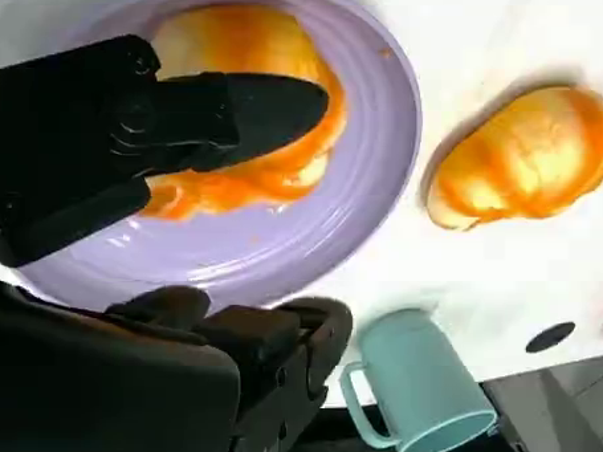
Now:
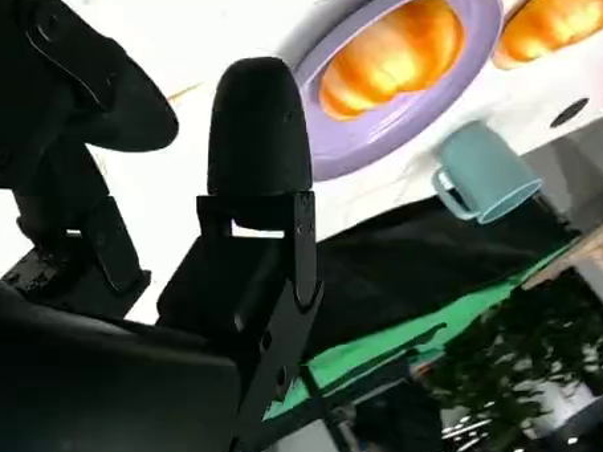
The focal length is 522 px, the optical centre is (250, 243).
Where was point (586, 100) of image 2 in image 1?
[572, 325]
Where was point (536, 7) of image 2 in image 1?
[485, 133]
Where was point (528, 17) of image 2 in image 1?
[473, 147]
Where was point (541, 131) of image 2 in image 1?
[513, 353]
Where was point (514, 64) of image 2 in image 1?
[456, 219]
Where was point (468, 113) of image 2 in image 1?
[398, 292]
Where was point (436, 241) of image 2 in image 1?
out of view
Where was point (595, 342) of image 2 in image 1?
out of view
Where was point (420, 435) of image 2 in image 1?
out of view
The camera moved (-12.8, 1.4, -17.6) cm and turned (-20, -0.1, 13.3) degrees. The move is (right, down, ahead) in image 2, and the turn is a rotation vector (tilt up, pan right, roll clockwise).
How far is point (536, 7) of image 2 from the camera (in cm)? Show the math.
Same point in image 1: (485, 133)
Lens distortion: small
Corrected for the turn = (485, 133) rotated by (20, 0.1, -13.3) degrees = (466, -146)
Parallax in y = -146 - 7 = -153 px
Pixels from centre = -146 - 243 = -389 px
Depth = (focal length · move down - pixels from centre · move ahead) / parallax = (522 · 1.4 - (-389) · (-17.6)) / (-153) = (730.8 - 6846.4) / (-153) = -6115.6 / (-153) = 40.0 cm
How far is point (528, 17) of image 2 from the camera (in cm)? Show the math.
Same point in image 1: (473, 147)
Lens distortion: small
Corrected for the turn = (473, 147) rotated by (20, 0.1, -13.3) degrees = (454, -123)
Parallax in y = -123 - 17 = -140 px
Pixels from centre = -123 - 243 = -366 px
Depth = (focal length · move down - pixels from centre · move ahead) / parallax = (522 · 1.4 - (-366) · (-17.6)) / (-140) = (730.8 - 6441.6) / (-140) = -5710.8 / (-140) = 40.8 cm
